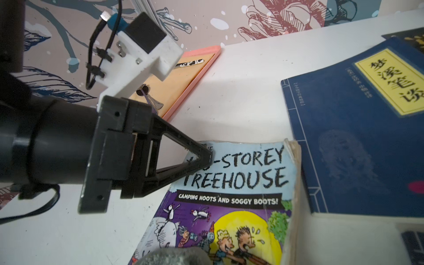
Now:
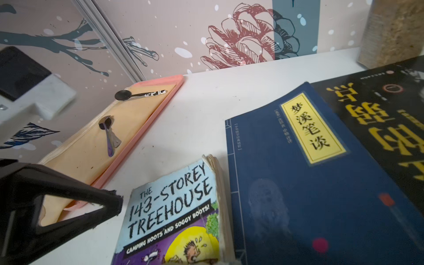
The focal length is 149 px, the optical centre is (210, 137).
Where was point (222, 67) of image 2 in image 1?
[260, 38]
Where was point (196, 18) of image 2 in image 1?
out of view
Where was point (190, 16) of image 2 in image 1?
out of view
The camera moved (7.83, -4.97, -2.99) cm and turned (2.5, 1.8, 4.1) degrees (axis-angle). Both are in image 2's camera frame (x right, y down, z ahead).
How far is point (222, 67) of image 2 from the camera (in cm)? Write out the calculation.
In image 1: (260, 38)
Lens distortion: small, but non-square pixels can throw off triangulation
Depth ~ 46.3 cm
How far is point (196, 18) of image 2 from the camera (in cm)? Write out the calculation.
In image 1: out of view, so can't triangulate
Depth ~ 39.8 cm
